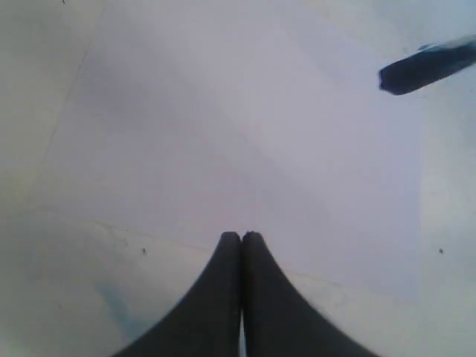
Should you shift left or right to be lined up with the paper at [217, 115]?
left
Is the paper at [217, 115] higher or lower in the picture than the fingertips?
higher
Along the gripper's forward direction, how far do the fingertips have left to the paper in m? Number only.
0.147
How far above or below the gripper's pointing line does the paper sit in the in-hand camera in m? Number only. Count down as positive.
-0.013
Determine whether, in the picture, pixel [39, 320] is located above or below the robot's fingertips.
below
